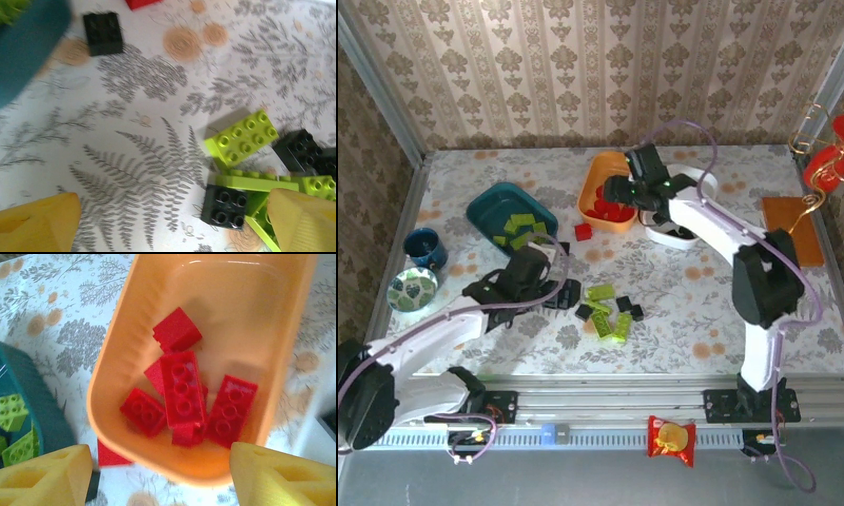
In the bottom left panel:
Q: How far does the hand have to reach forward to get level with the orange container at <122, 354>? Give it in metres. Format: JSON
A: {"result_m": 0.157}
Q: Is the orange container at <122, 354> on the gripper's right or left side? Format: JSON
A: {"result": "left"}
